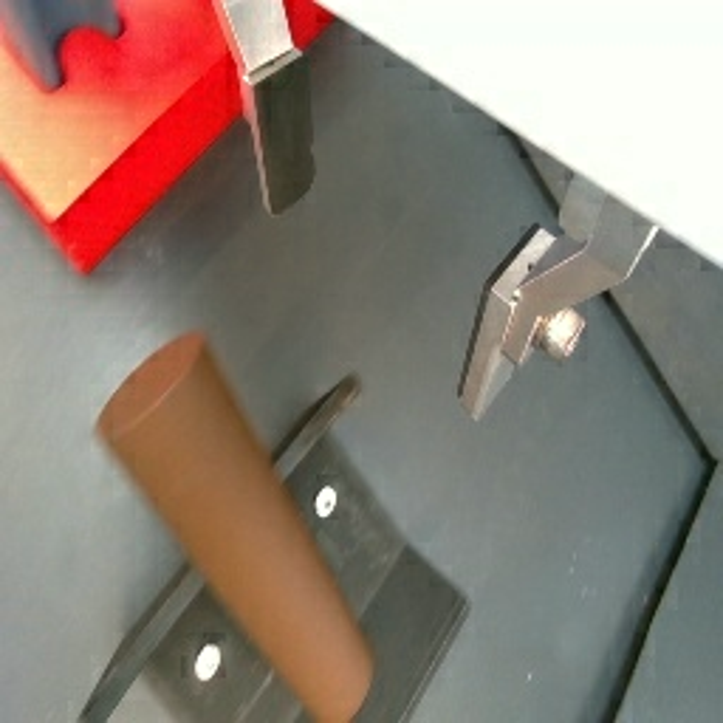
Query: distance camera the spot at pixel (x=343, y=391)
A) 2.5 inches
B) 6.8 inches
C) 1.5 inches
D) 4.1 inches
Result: B
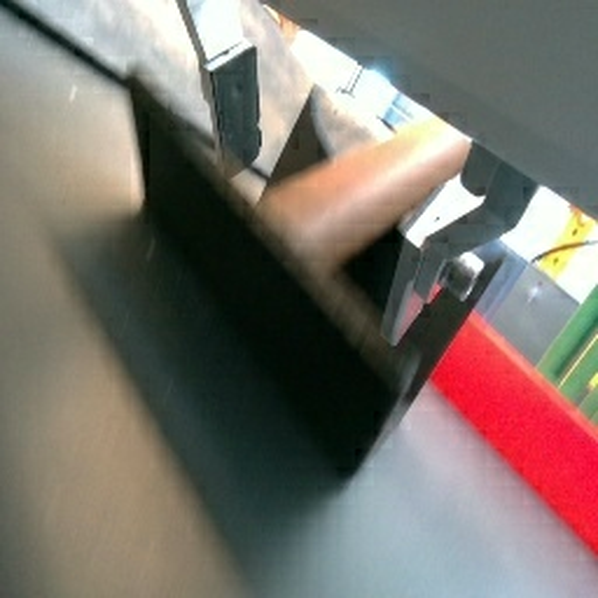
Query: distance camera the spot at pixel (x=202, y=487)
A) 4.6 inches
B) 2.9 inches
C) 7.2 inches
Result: B
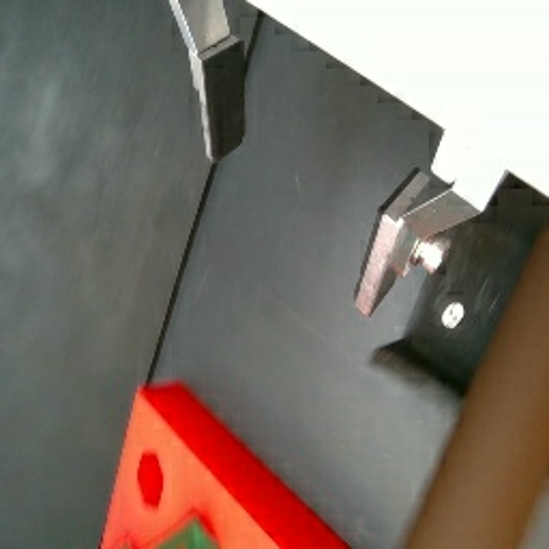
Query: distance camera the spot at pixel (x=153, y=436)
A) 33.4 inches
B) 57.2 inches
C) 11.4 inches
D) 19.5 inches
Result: C
